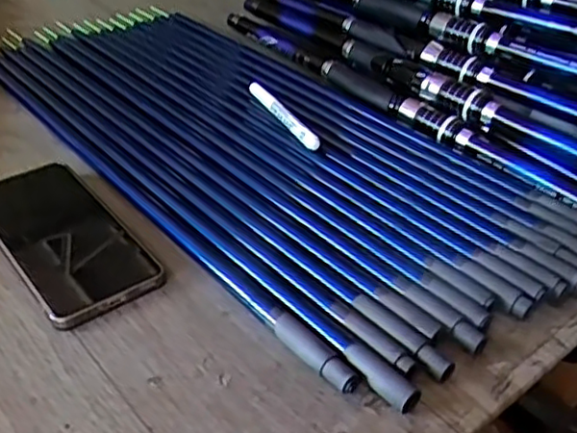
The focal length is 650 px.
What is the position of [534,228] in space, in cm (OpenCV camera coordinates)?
(17.6, 0.9, 46.7)

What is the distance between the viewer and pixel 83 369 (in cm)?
36.1

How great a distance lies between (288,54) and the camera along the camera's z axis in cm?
70.8

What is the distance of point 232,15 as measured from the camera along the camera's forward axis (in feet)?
2.60

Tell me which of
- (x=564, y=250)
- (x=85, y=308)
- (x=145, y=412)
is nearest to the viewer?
(x=145, y=412)

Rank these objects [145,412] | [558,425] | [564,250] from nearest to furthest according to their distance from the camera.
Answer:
1. [145,412]
2. [564,250]
3. [558,425]

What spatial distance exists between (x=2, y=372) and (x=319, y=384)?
0.18 meters

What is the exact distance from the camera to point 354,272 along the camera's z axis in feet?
1.37

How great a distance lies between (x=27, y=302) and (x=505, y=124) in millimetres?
400

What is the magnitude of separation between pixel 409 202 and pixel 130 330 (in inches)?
9.00

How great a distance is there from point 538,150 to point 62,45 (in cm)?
51.1

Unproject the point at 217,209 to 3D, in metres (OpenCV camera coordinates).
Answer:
(-0.051, -0.005, 0.468)

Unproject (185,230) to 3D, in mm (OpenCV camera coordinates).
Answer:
(-72, 10, 448)

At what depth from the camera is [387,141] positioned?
0.57 metres

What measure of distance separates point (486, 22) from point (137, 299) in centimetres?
42.4

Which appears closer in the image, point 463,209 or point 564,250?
point 564,250

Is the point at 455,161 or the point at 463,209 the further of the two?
the point at 455,161

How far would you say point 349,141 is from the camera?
56.4 centimetres

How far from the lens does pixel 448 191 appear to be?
20.11 inches

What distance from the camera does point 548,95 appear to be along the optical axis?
563 mm

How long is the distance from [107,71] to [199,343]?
0.39 metres

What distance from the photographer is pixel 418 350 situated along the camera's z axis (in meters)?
0.37

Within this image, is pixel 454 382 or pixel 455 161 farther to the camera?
pixel 455 161
